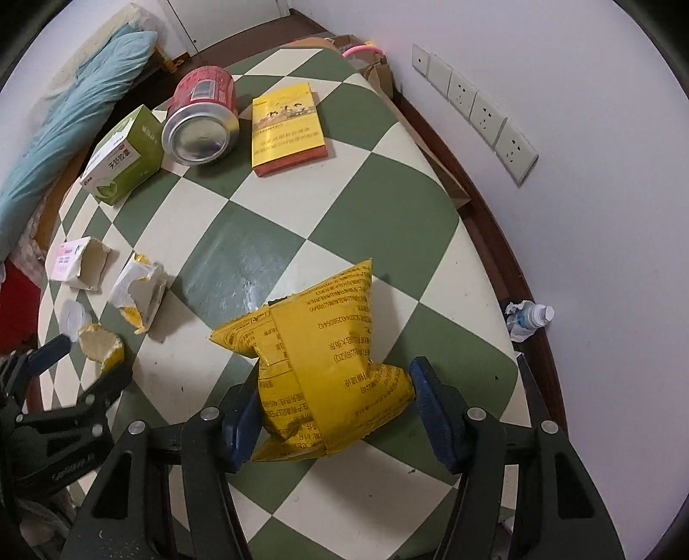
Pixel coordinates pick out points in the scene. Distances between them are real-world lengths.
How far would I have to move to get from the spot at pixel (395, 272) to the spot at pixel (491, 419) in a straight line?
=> 9.8 cm
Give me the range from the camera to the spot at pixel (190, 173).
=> 19.8 cm
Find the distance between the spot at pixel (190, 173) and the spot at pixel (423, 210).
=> 20.4 cm
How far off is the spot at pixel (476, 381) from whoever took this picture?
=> 12.8 cm
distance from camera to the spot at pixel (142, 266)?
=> 15.7 cm
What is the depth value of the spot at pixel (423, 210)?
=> 15.7 cm
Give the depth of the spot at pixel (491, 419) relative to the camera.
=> 6.7 cm
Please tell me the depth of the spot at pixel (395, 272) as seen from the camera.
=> 14.9 cm
